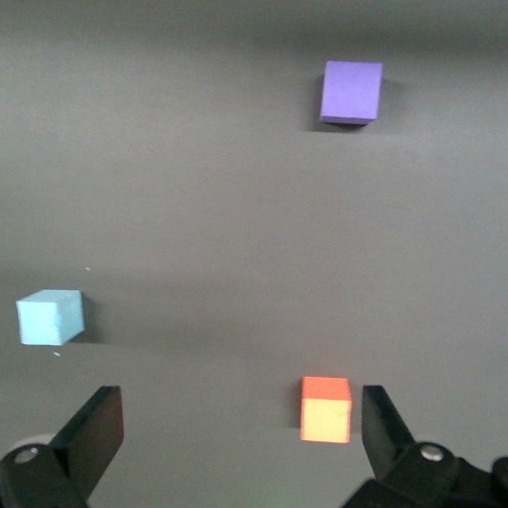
Compared with panning left, does panning the camera right carry more or less chance of the blue block seen at <50, 314> blocking the middle of the view? Return JSON. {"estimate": "less"}
Suppose the planner flips the frame vertically. Which side, left or right, holds the blue block seen at <50, 314>? Return JSON. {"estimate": "left"}
